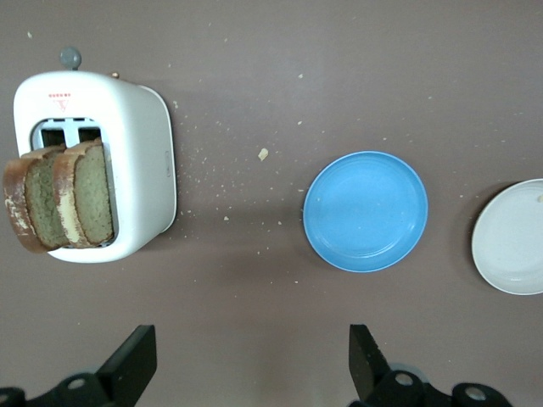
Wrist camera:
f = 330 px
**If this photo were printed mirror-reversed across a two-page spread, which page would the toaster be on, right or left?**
Right.

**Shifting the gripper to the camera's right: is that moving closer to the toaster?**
No.

